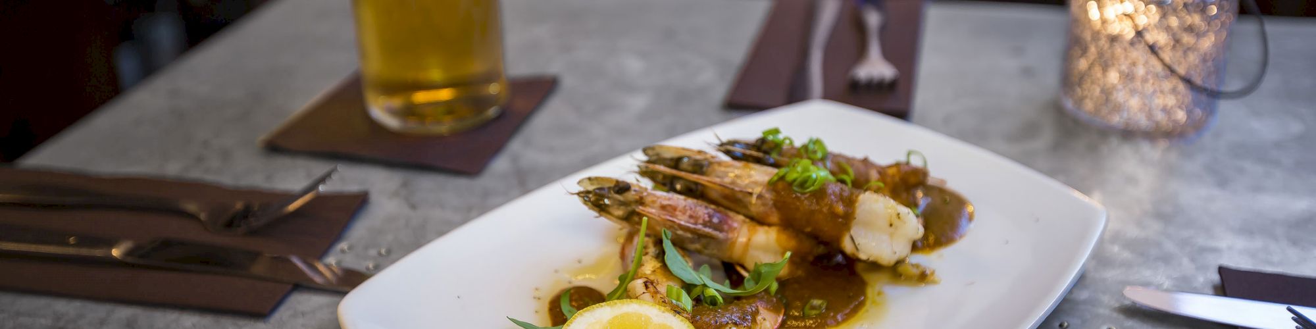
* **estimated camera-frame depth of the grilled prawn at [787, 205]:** 48.9 cm
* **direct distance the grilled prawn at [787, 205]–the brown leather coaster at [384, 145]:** 23.5 cm
